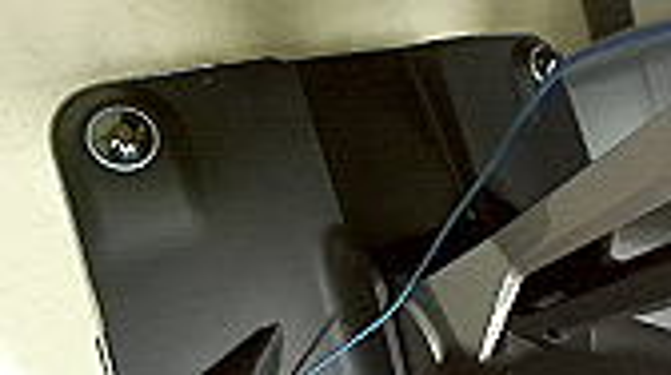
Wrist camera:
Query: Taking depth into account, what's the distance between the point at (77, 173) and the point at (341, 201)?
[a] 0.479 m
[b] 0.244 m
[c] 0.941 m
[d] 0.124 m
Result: b
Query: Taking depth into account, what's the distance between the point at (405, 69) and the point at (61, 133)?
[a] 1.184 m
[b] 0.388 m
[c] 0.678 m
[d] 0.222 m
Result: b
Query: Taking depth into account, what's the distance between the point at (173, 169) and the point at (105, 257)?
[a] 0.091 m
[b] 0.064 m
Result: a
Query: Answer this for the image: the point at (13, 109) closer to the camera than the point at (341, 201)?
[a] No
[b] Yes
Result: a
